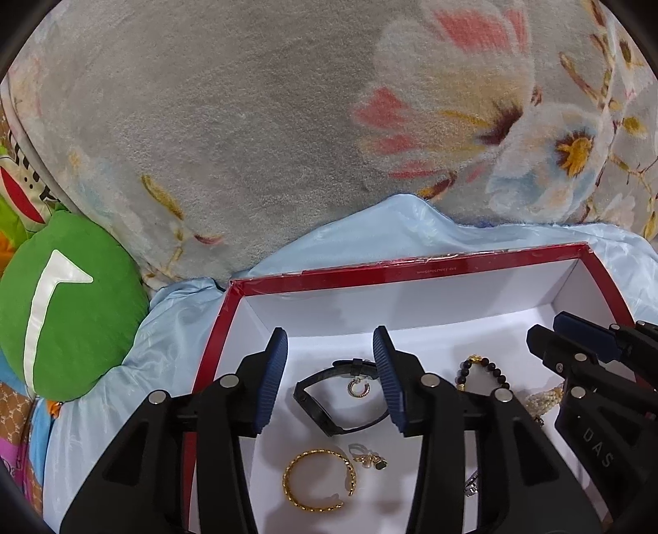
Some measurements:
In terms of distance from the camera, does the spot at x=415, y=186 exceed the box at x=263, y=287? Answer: yes
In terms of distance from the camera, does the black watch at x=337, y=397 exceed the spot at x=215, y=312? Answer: no
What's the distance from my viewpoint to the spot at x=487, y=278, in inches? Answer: 7 in
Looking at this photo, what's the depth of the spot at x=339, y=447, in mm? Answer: 165 mm
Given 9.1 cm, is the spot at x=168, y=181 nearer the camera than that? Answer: no
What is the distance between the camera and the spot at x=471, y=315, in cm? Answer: 21 cm
